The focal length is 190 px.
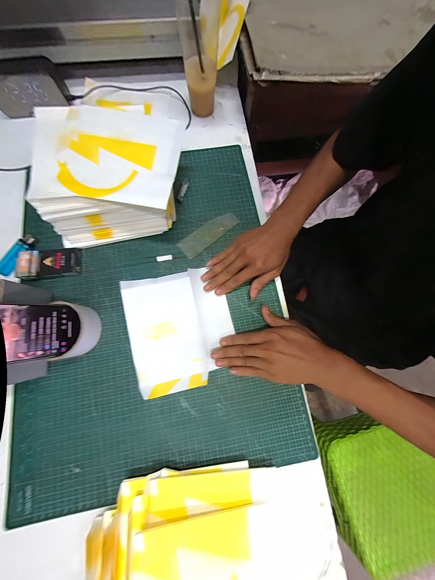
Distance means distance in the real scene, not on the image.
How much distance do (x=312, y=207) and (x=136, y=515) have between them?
1.666 ft

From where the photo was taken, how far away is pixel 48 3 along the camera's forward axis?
1.660 ft

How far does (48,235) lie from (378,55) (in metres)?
0.74

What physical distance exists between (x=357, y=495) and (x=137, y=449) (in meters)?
0.54

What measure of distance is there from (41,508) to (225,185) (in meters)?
0.60

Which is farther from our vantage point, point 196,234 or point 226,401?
point 196,234

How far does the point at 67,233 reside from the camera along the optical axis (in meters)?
0.33

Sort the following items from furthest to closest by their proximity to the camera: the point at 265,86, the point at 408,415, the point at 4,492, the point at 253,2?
the point at 253,2 > the point at 265,86 > the point at 4,492 > the point at 408,415

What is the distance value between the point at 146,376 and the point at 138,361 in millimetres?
27

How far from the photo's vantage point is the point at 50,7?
0.52m

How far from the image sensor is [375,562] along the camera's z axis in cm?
42.2

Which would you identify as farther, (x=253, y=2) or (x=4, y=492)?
(x=253, y=2)

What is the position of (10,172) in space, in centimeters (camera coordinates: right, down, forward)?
(-43.6, -24.7, 39.7)

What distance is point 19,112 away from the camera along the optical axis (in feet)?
1.40

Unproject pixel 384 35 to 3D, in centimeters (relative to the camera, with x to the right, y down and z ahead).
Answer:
(35.0, -53.3, 39.6)

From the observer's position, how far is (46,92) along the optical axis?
40.8 cm

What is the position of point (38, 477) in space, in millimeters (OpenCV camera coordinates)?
(-258, 270, 273)

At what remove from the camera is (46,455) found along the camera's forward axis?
0.919 ft

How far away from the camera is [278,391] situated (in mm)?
302

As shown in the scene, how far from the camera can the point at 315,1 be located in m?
0.42

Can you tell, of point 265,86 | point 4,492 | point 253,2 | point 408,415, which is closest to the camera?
point 408,415

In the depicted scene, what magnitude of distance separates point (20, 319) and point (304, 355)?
391 mm

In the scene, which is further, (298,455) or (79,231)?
(79,231)
